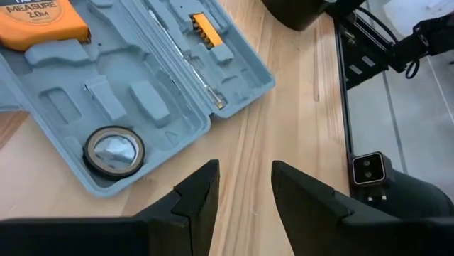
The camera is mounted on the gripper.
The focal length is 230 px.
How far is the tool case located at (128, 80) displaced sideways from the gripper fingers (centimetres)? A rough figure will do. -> Maybe 11 cm to the left.
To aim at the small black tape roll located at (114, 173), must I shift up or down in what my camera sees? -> Down.
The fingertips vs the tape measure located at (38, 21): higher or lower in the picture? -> The fingertips are lower in the picture.
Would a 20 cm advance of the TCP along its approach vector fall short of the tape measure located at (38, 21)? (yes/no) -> No.
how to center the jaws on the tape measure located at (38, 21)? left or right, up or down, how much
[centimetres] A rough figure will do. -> Slide 16 cm to the left and 7 cm up.
